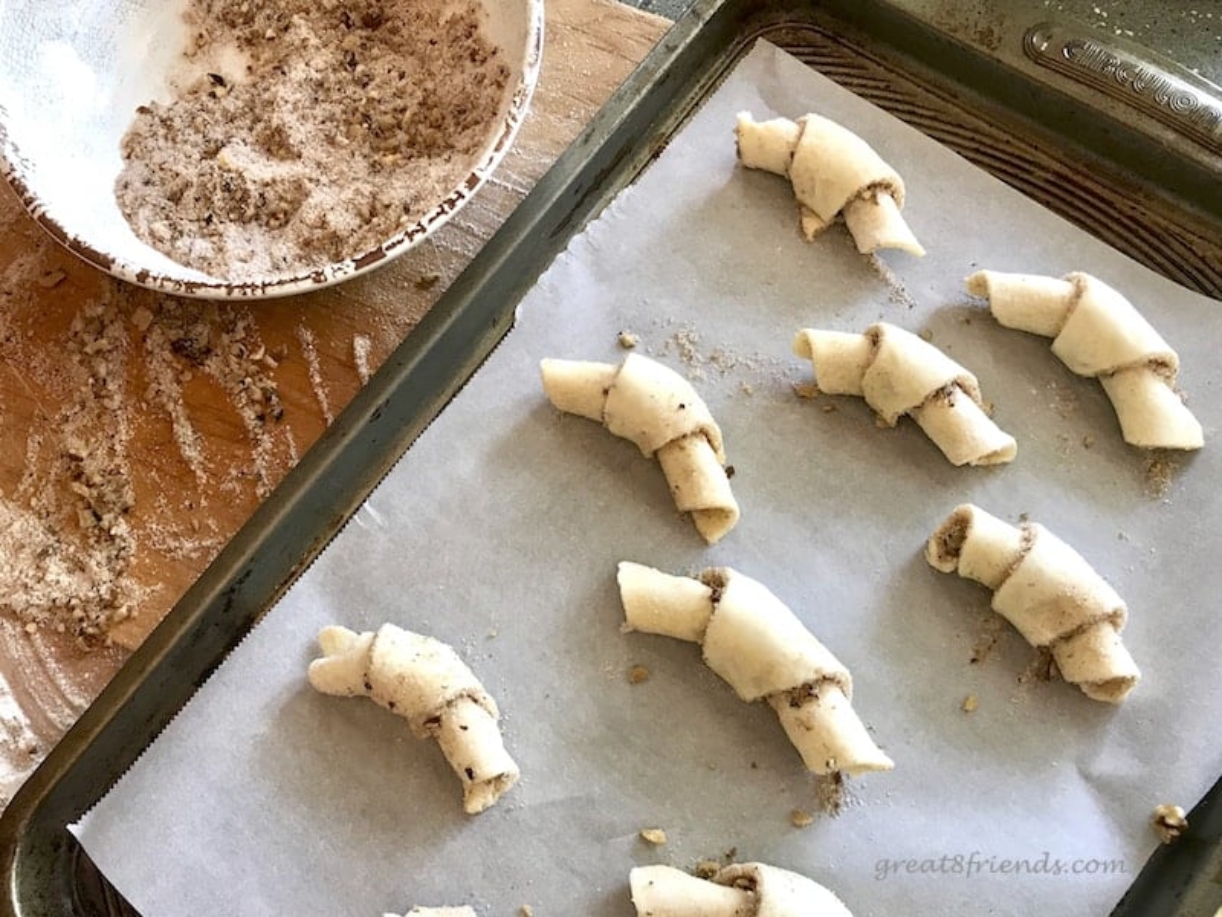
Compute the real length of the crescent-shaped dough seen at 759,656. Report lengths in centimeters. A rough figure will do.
9 centimeters, roughly.
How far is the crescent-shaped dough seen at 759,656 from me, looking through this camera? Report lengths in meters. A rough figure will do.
0.47 meters, roughly.
